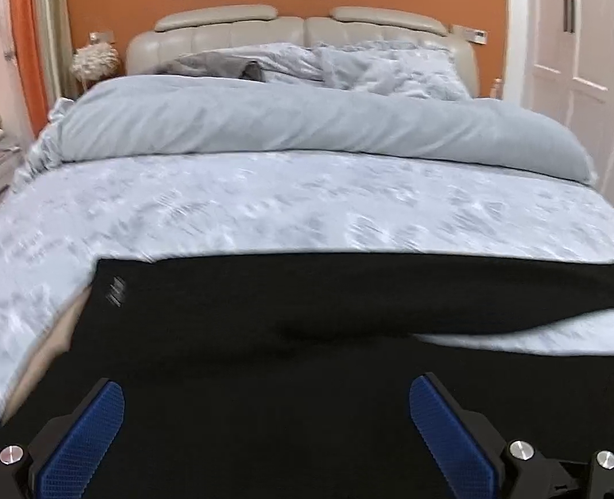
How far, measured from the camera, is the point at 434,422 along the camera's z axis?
0.310ft

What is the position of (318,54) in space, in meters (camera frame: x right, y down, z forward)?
(0.061, -0.729, 1.190)

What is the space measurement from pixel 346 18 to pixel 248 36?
504 mm

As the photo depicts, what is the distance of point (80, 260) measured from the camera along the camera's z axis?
0.464 metres

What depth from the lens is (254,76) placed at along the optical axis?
1174mm

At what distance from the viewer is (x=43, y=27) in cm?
120.6

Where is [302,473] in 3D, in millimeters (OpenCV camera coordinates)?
(1, 168, 228)

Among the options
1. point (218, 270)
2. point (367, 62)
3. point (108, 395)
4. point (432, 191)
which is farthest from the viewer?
point (367, 62)

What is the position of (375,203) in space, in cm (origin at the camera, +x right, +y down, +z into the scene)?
(12.4, -8.4, 63.1)

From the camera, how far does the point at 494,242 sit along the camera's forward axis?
0.538 metres

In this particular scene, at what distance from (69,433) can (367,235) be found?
49.8cm

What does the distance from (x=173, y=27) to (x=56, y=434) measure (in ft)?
6.367

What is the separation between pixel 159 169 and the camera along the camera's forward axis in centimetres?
78.8

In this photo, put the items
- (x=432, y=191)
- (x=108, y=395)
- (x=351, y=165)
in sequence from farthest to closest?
(x=351, y=165)
(x=432, y=191)
(x=108, y=395)

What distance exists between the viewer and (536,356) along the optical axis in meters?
0.326

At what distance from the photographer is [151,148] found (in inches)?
33.99

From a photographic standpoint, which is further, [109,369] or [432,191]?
[432,191]

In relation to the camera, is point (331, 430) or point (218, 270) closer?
point (331, 430)

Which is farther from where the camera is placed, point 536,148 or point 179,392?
point 536,148

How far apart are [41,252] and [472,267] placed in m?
0.674

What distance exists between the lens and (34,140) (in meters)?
1.417

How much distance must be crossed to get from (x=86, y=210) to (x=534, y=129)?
1.147 meters

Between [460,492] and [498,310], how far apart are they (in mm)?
364
